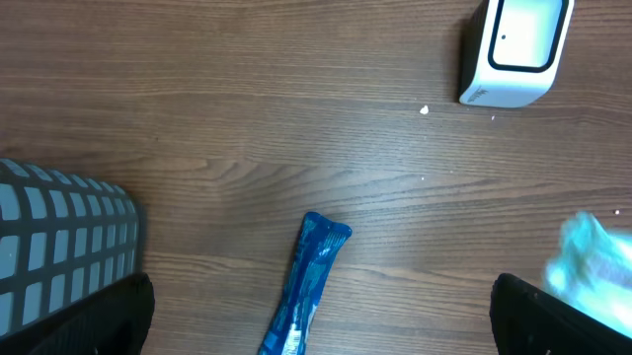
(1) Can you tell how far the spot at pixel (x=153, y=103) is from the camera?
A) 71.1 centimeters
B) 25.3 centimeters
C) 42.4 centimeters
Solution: C)
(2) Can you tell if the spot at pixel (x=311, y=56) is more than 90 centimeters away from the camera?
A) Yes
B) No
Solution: B)
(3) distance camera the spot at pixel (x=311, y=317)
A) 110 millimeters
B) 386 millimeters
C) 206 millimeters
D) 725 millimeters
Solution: B)
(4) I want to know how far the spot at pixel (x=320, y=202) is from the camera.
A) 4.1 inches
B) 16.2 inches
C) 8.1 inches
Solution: B)
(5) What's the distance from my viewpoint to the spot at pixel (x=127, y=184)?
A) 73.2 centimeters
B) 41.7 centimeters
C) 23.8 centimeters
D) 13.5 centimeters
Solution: B)
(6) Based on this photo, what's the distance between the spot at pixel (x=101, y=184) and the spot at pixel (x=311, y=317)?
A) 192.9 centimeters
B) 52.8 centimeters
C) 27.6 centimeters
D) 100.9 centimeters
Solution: C)
